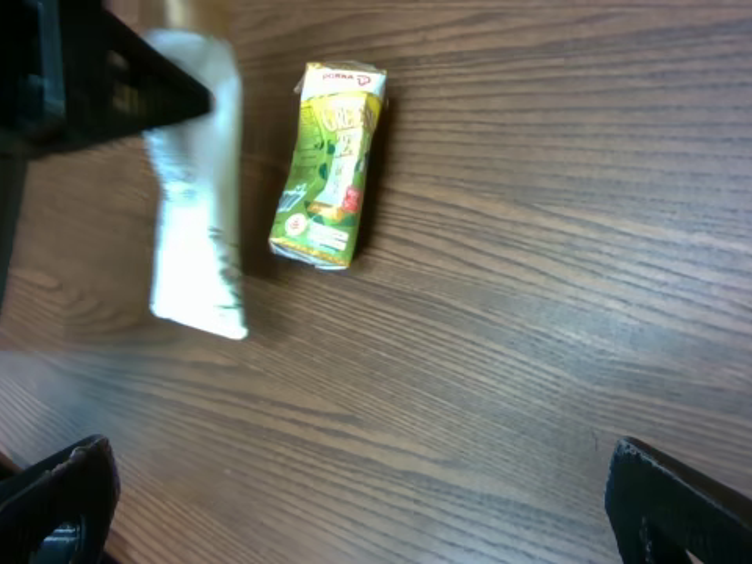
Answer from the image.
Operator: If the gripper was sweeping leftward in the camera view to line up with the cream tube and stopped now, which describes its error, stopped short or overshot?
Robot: stopped short
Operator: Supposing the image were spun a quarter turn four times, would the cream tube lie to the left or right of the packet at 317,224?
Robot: left
